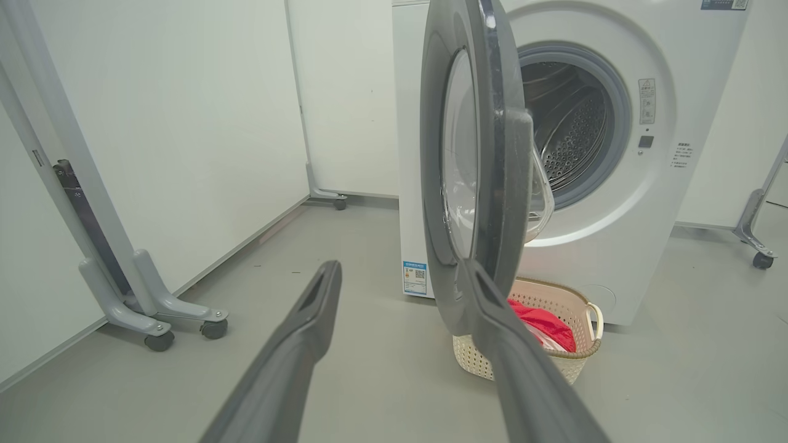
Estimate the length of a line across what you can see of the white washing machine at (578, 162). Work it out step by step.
Actual size ≈ 53.6 cm
Endpoints: (400, 162), (696, 162)
Size in pixels = 696 - 400 = 296 px
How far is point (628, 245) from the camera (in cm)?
59.8
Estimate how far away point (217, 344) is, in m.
0.715
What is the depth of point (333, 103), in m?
1.252
